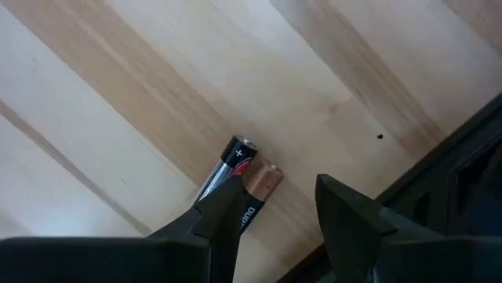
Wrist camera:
The separation between the fingertips and the black frame rail at (439,164) measures 78 mm.
